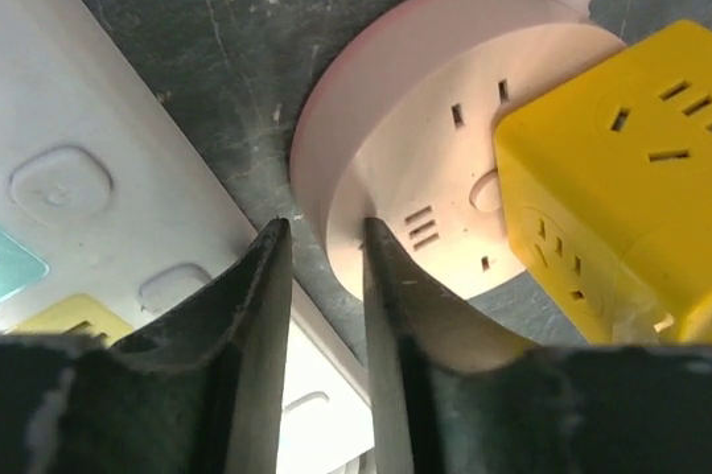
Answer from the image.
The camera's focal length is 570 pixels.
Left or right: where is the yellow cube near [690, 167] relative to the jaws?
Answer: right
